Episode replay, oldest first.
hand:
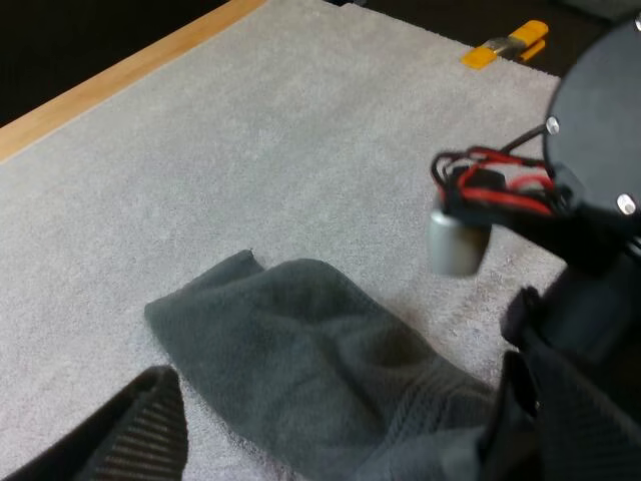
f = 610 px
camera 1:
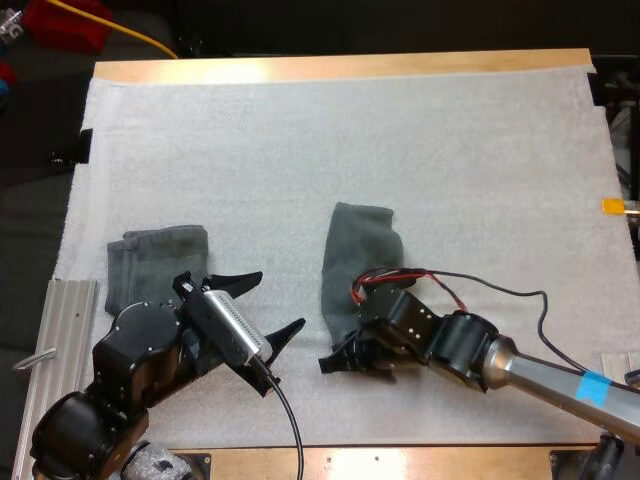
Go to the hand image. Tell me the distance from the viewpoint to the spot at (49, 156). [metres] 0.581 metres
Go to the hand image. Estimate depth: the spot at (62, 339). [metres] 0.450 metres
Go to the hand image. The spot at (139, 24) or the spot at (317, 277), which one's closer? the spot at (317, 277)
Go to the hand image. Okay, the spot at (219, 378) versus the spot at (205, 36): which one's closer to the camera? the spot at (219, 378)
